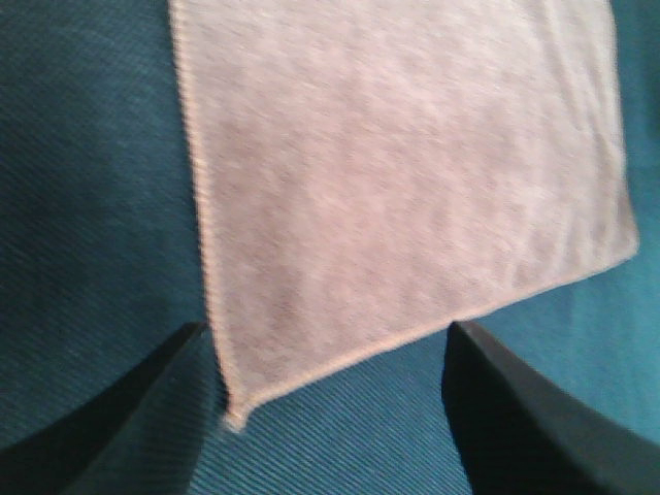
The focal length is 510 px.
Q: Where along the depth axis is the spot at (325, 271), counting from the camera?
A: Approximately 7.3 inches.
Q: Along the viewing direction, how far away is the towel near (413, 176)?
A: Approximately 8.6 inches.
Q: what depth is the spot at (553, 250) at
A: Approximately 11.5 inches.
